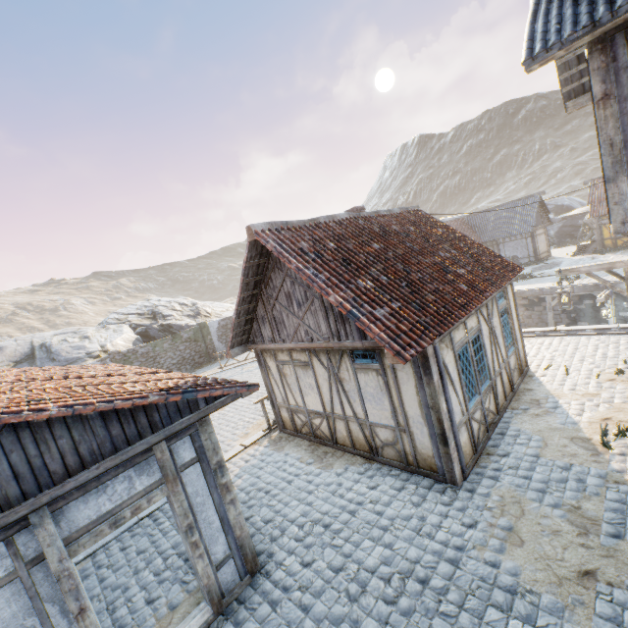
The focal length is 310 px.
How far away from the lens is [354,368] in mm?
7129

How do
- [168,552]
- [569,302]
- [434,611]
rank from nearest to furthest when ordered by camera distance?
[434,611]
[168,552]
[569,302]

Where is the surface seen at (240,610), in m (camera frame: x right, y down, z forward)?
(-1.14, 4.63, 4.89)

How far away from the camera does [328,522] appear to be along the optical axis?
6.12 metres

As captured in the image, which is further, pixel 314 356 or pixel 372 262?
pixel 314 356

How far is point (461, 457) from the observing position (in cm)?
616

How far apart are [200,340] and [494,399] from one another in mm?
21784

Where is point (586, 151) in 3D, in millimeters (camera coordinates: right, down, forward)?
(69267, -41310, 79875)

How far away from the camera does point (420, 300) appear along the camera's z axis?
6.61 metres

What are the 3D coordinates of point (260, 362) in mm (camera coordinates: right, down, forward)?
(-1688, 1534, 9914)

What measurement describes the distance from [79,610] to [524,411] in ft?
29.9

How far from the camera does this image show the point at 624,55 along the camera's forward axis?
4.57 meters

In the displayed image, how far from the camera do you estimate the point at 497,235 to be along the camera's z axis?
1182 inches

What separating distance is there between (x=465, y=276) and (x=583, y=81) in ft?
17.9

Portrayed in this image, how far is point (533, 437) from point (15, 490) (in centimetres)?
885

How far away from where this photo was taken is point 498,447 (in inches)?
269

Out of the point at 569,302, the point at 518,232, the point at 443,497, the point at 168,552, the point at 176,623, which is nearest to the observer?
the point at 176,623

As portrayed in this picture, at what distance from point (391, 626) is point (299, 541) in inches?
84.8

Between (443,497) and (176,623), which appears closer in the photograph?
(176,623)

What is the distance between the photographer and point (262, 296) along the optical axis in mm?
8414

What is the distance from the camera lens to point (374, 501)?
6312mm

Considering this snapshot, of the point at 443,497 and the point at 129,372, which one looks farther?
the point at 129,372

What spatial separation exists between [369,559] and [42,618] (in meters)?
4.33
